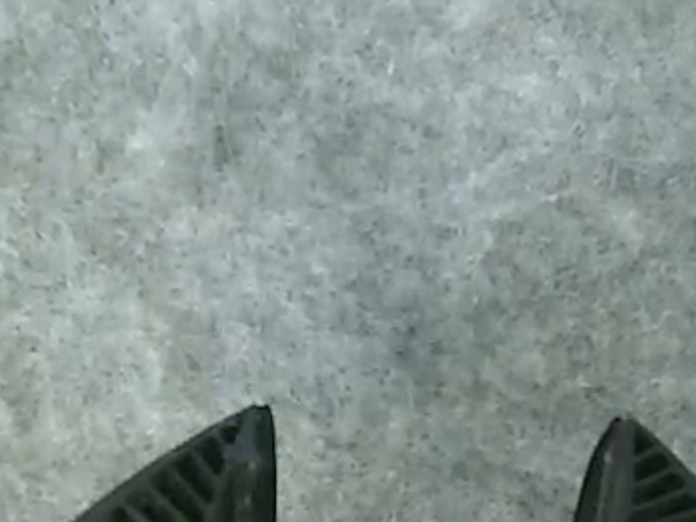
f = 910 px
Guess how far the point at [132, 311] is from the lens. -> I'd estimate 0.161 m.
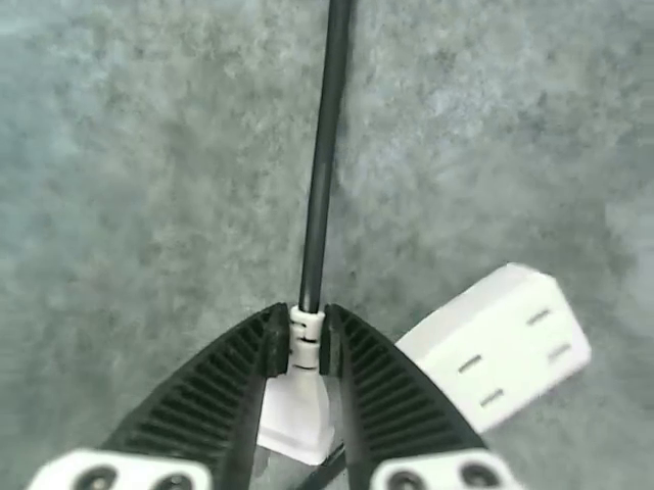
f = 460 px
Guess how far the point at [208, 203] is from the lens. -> I'd estimate 0.128 m.
